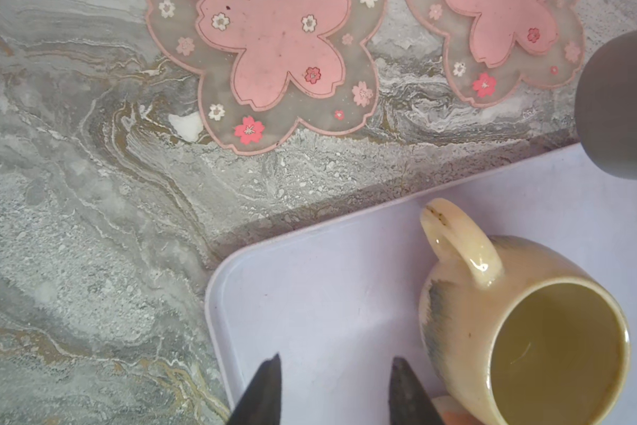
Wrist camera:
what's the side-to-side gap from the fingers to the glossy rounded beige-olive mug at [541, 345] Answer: Best guess: 133 mm to the right.
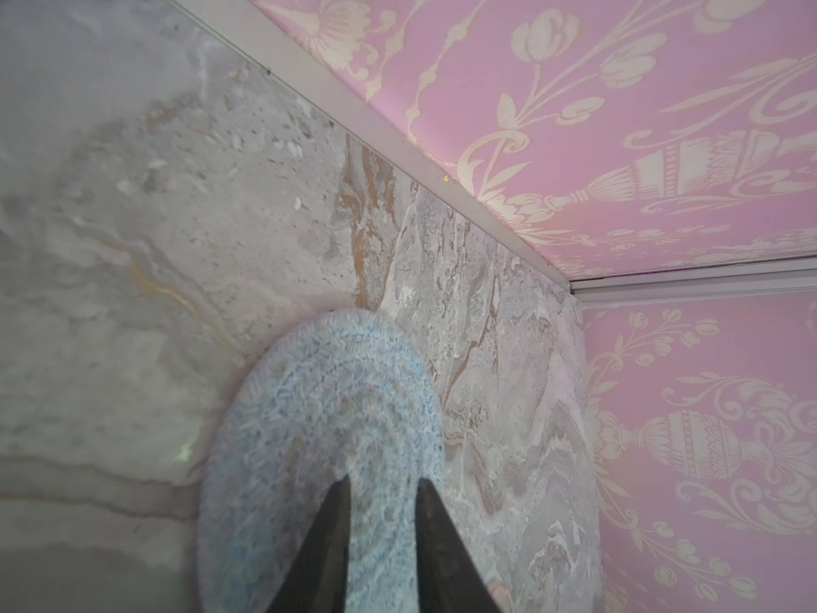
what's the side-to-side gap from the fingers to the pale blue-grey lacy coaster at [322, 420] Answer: Best guess: 18 mm to the left.
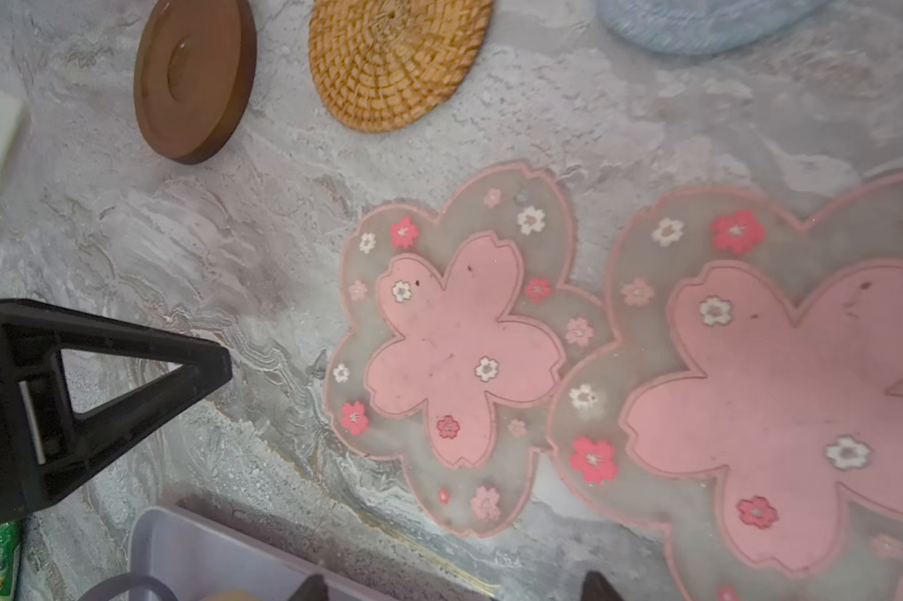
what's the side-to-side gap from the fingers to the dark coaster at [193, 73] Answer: Best guess: 161 mm to the left.
